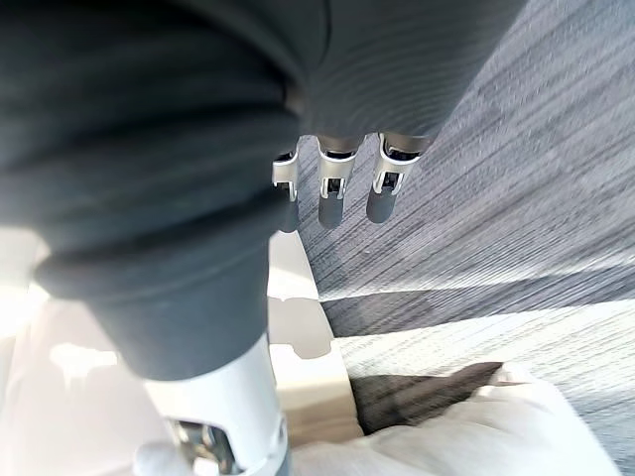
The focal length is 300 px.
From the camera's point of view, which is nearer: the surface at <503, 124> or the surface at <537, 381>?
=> surface at <537, 381>
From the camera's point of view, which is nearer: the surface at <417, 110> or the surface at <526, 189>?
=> surface at <417, 110>
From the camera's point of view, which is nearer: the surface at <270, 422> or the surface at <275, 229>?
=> surface at <275, 229>
